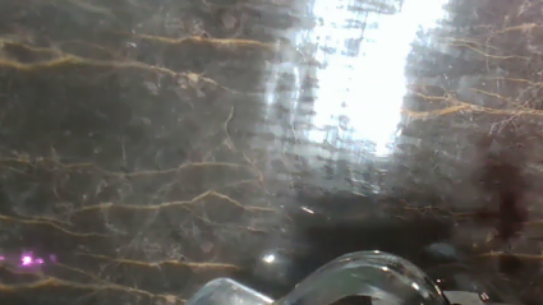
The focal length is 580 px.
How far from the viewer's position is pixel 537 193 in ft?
1.174

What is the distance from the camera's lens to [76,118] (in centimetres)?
39.5

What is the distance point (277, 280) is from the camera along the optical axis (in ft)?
1.246

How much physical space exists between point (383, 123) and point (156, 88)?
150 millimetres

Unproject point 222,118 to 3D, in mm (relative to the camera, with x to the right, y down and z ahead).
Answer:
(-31, -22, 383)

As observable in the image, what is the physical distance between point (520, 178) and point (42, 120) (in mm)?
313

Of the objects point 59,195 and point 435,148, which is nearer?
point 435,148

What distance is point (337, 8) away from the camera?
0.373 meters

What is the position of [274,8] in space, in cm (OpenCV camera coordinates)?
(0.2, -9.3, 37.8)

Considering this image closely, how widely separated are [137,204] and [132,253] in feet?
0.107

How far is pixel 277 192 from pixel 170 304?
10.4 cm

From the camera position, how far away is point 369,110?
37.1cm

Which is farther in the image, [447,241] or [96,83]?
[96,83]

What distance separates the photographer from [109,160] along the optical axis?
1.289ft

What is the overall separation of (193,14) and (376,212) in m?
0.174

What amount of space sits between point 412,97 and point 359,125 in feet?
0.125

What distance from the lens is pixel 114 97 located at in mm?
392

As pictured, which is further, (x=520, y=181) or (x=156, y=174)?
(x=156, y=174)

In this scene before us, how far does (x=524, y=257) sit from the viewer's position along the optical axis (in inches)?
14.14

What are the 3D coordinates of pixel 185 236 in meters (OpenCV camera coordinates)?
(-0.056, 0.056, 0.387)

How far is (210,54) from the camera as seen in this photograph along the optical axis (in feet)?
1.259
